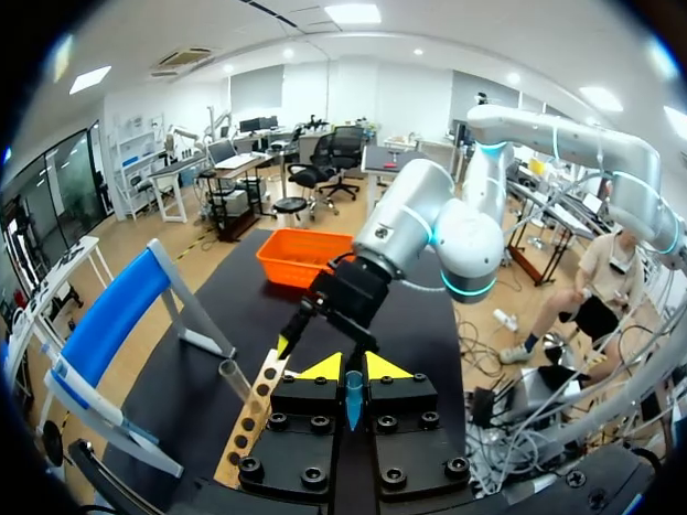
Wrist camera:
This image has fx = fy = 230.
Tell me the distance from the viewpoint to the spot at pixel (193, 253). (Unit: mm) approx. 2047 mm
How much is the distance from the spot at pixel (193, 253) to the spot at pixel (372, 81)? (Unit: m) approx. 4.513 m
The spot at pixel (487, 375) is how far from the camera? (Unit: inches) approx. 42.7 in
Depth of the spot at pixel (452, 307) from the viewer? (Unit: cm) approx. 55.1 cm
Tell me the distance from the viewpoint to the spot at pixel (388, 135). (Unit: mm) approx. 4455 mm
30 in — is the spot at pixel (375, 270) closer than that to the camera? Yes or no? yes
